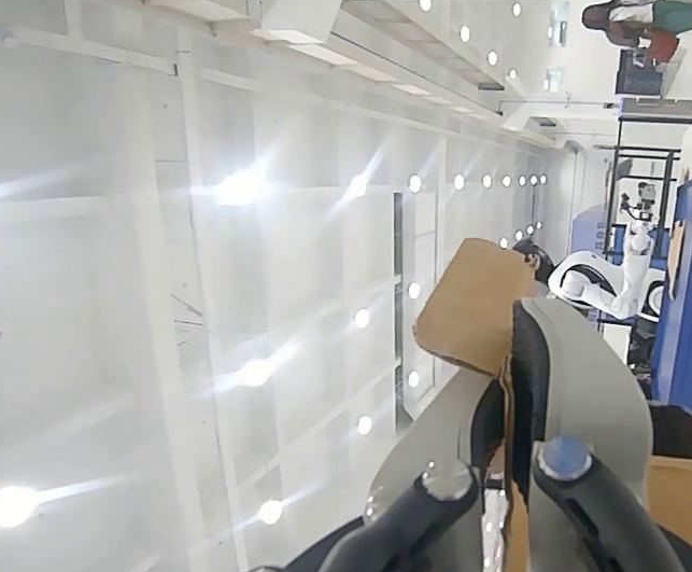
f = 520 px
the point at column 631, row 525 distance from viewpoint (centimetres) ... 6.4
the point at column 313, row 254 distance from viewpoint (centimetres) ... 597.2
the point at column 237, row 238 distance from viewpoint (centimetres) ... 525.9
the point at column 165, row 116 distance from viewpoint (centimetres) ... 478.2
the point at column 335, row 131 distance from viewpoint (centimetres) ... 634.4
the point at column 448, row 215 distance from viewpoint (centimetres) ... 795.3
